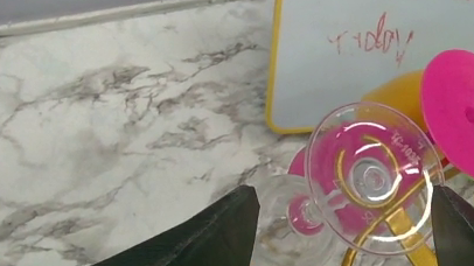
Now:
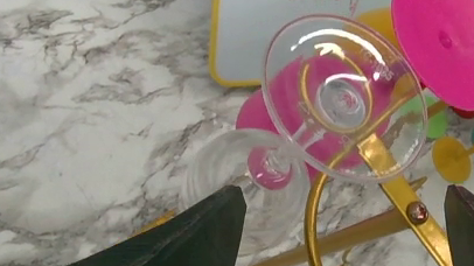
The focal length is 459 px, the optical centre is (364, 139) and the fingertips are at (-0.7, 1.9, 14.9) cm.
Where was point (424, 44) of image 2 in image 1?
[450, 121]
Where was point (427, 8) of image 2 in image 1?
[454, 87]
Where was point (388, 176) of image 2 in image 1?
[414, 248]
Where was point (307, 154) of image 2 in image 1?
[337, 219]
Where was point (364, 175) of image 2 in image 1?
[393, 248]
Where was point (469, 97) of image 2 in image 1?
out of view
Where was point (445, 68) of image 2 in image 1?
[469, 143]
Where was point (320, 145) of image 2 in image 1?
[350, 211]
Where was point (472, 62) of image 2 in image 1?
out of view
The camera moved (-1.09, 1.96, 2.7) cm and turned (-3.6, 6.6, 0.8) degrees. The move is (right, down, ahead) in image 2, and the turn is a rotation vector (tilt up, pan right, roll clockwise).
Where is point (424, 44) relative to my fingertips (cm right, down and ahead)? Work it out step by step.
Same point in image 1: (450, 121)
Lens distortion: small
Without the rotation = (450, 121) rotated by (3.6, -6.6, -0.8) degrees = (396, 92)
Parallax in y = 92 − 44 = 48 px
Pixels from centre = 92 − 139 = -47 px
Depth = (focal length × move down − pixels from centre × move ahead) ÷ parallax = (459 × 1.96 − (-47) × 2.7) ÷ 48 = (899.64 − (-126.9)) ÷ 48 = 1026.54 ÷ 48 = 21.4 cm
Right of the camera = (x − centre x) × depth ÷ focal length = (424 − 364) × 21.4 ÷ 459 = 2.8 cm
Down from the camera = (y − centre y) × depth ÷ focal length = (44 − 139) × 21.4 ÷ 459 = -4.4 cm
Offset = (right, down, depth) − fingertips = (2.8, -4.4, 21.4) − (-0.7, 1.9, 14.9) = (3.5, -6.3, 6.5) cm
Would closing now pinch that exact spot? no
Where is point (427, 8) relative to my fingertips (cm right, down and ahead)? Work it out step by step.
Same point in image 1: (454, 87)
Lens distortion: small
Without the rotation = (454, 87) rotated by (3.6, -6.6, -0.8) degrees = (400, 58)
Parallax in y = 58 − 8 = 50 px
Pixels from centre = 58 − 139 = -81 px
Depth = (focal length × move down − pixels from centre × move ahead) ÷ parallax = (459 × 1.96 − (-81) × 2.7) ÷ 50 = (899.64 − (-218.7)) ÷ 50 = 1118.34 ÷ 50 = 22.4 cm
Right of the camera = (x − centre x) × depth ÷ focal length = (427 − 364) × 22.4 ÷ 459 = 3.1 cm
Down from the camera = (y − centre y) × depth ÷ focal length = (8 − 139) × 22.4 ÷ 459 = -6.4 cm
Offset = (right, down, depth) − fingertips = (3.1, -6.4, 22.4) − (-0.7, 1.9, 14.9) = (3.8, -8.3, 7.5) cm
Would closing now pinch that exact spot? no
